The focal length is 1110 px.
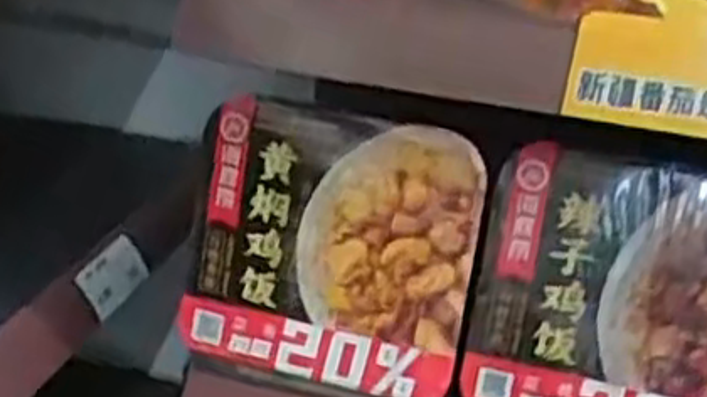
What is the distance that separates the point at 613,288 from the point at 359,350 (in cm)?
15.4

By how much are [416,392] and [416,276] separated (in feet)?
0.23

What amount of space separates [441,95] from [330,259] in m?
0.15

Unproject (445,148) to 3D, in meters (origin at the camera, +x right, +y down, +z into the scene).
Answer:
(0.053, -0.028, 0.639)

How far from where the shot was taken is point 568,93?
1.722ft

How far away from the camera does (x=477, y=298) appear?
64.3 cm

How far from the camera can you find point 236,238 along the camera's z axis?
674 millimetres

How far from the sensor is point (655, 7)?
0.52 meters

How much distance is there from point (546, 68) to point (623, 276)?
0.15m

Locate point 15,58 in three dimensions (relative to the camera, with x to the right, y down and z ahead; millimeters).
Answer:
(-346, -144, 1133)

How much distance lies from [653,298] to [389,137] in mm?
174

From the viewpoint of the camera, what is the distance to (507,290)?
2.105 feet

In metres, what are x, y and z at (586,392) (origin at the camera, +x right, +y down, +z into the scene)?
(0.133, 0.111, 0.633)

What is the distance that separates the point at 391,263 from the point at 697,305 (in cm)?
17.3

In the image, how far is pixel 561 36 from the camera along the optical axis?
52.2 centimetres

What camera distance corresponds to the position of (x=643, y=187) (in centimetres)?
61.1

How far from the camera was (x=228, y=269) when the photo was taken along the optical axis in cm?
67.6

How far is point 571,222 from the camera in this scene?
62.5cm
